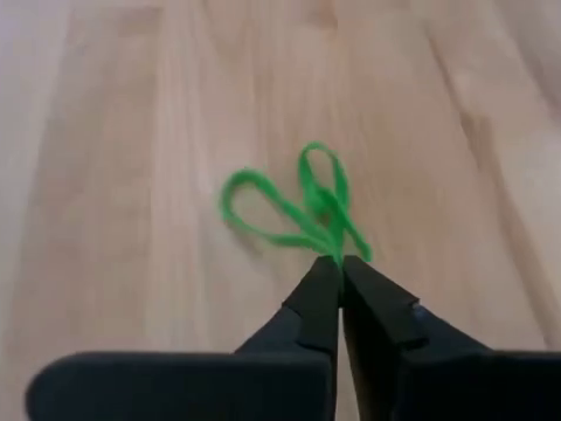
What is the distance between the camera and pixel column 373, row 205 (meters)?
0.151 meters.
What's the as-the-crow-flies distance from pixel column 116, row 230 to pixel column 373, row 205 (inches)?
3.9 inches.
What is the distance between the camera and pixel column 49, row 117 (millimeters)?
173 millimeters.
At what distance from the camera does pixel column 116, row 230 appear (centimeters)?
14.7 centimeters.
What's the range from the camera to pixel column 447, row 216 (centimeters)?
14.9 centimeters.
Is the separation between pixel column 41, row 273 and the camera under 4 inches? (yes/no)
No.
